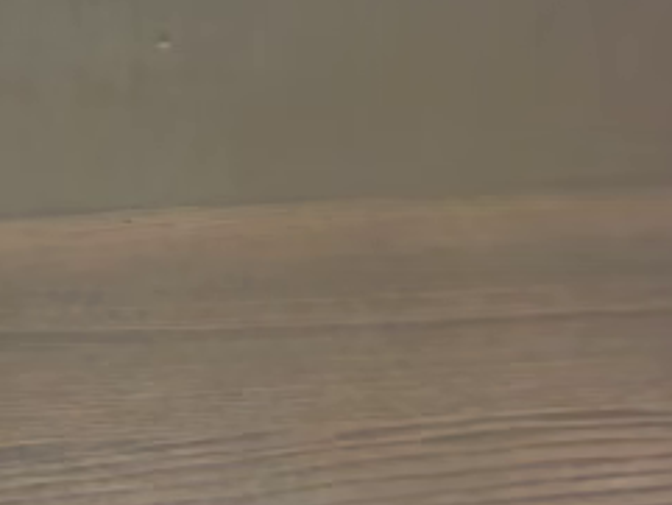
Could you estimate how far the spot at pixel (667, 489) is from the camera? Answer: Roughly 39.4 centimeters.
Is distance camera to the spot at pixel (37, 378) smaller than 20 centimeters? Answer: No.
Let me check the distance from the spot at pixel (210, 232) to the spot at pixel (241, 191). Answer: Roughly 5.1 centimeters.
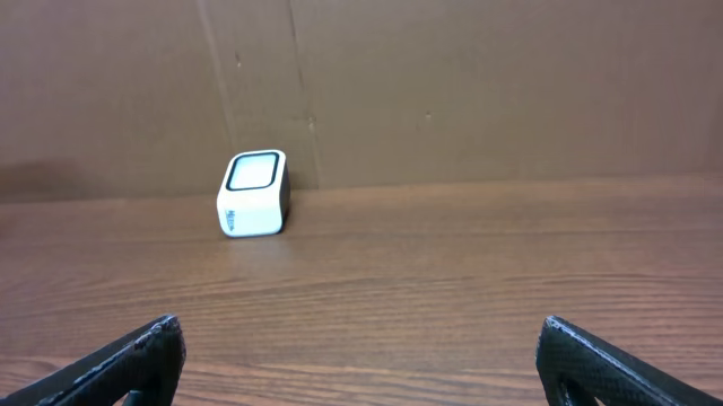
Could you estimate how far the spot at pixel (678, 38) is from the camera? Answer: Roughly 48.9 centimeters.
Is distance camera to the scanner at (254, 194) smaller than 80 centimeters? Answer: Yes.
Let me check the distance from the brown cardboard wall at (453, 91) to the scanner at (254, 194). Answer: Roughly 33.4 centimeters.
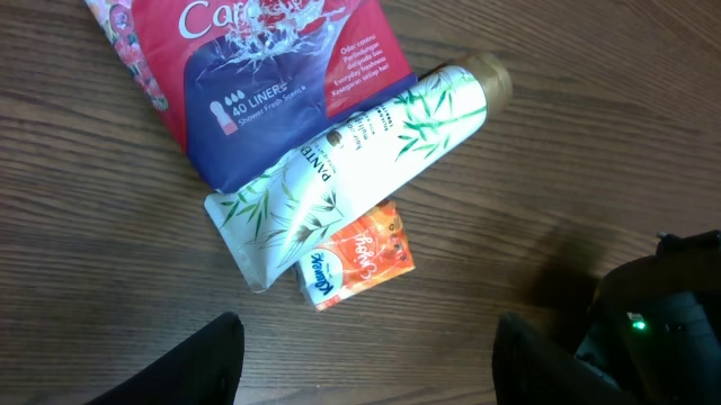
Could you estimate how far the spot at pixel (407, 261) is from the camera? Answer: Roughly 25.1 centimeters.
Is distance camera to the Pantene tube at (350, 169) smaller than 8.6 centimeters? Answer: No.
Let me check the distance from the Pantene tube at (350, 169) to the spot at pixel (180, 216). Answer: Roughly 11.0 centimeters.
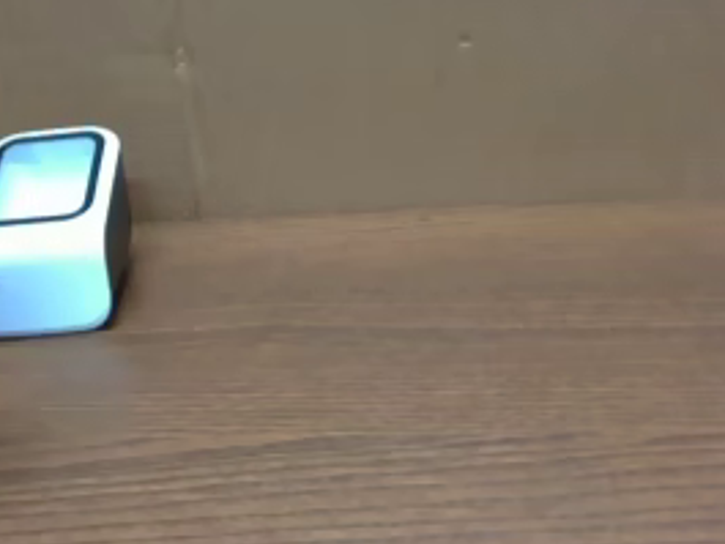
Could you estimate how far the spot at pixel (666, 343) is from the camera? Answer: Roughly 46.7 centimeters.
Is distance camera to the white scanner at (42, 233) smaller than 100 centimeters? Answer: Yes.
Let me check the distance from the spot at pixel (384, 66) to the white scanner at (42, 233). Answer: Roughly 24.9 centimeters.
